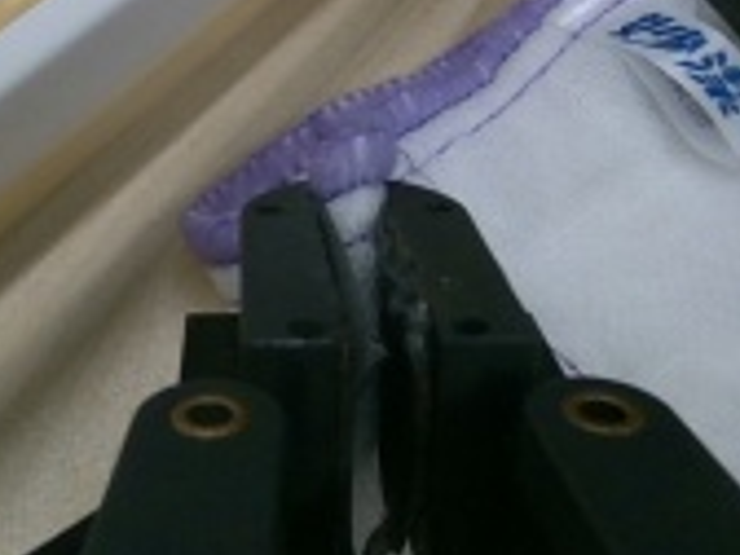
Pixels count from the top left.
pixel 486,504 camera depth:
8 cm.
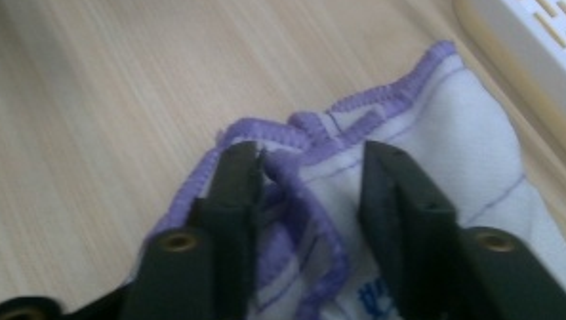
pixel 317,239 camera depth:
9 cm.
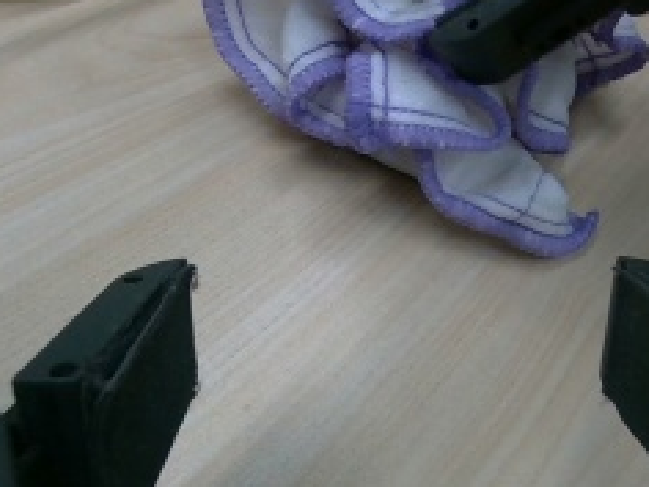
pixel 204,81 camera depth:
21 cm.
